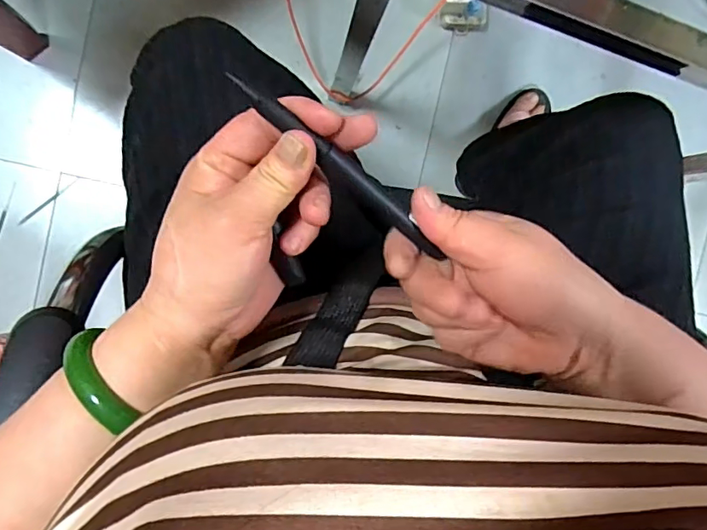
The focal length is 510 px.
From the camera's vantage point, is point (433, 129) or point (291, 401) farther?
point (433, 129)

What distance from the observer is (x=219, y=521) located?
0.134 meters

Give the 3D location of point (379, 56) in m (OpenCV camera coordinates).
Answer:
(0.046, -0.366, 0.898)

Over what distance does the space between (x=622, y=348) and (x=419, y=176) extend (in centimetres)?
72.1

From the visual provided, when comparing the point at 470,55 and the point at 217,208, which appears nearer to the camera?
the point at 217,208

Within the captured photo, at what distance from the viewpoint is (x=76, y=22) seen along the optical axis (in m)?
0.832

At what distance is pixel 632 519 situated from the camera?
0.141 metres

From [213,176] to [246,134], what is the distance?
0.024m

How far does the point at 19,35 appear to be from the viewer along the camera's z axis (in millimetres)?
724

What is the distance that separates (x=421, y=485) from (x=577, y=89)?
3.340 ft

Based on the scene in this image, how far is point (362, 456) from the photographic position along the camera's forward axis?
0.508 feet

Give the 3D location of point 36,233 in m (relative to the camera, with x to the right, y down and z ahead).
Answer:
(-0.529, -0.053, 0.855)

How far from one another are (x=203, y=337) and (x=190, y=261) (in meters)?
0.038

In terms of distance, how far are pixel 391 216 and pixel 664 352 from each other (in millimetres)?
148

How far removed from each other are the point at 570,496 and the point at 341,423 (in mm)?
71

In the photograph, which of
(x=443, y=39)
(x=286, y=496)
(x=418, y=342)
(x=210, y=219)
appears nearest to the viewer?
(x=286, y=496)

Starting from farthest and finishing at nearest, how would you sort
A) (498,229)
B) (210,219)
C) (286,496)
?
(498,229) > (210,219) > (286,496)

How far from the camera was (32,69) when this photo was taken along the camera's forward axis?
2.728ft

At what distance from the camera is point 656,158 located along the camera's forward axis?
44.7cm

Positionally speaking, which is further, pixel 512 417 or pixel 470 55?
pixel 470 55

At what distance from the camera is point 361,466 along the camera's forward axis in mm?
152

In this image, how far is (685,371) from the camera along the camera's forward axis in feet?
0.813

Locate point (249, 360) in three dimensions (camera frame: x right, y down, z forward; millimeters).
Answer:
(-62, 56, 303)
